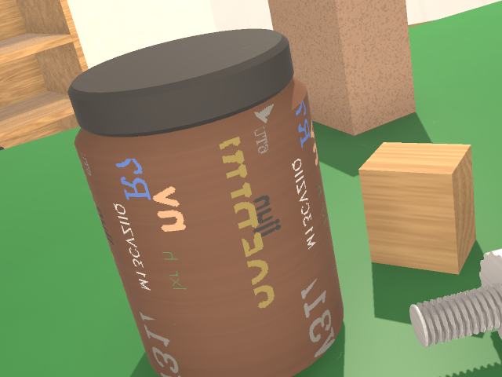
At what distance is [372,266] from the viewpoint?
28.9cm

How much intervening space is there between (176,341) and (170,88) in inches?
3.66

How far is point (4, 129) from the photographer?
1443mm

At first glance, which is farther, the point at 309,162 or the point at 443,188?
the point at 443,188

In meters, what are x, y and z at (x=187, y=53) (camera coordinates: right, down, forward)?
(-0.022, -0.048, 0.216)

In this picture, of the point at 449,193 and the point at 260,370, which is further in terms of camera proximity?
the point at 449,193

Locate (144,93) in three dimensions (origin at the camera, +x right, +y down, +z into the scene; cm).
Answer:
(-3.2, -2.8, 18.0)

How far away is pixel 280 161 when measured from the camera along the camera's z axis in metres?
0.197

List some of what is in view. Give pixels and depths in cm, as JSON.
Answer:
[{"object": "block", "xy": [420, 205], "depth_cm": 26.4}]

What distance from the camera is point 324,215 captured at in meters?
0.227

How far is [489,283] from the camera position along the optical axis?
0.226 m

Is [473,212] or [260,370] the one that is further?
[473,212]

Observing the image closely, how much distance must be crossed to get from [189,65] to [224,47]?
21 mm

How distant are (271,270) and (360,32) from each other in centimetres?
26.5

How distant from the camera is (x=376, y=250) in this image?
28.8 cm

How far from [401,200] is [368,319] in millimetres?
54

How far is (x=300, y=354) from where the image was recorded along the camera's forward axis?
0.733ft

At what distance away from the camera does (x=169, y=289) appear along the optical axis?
0.207m
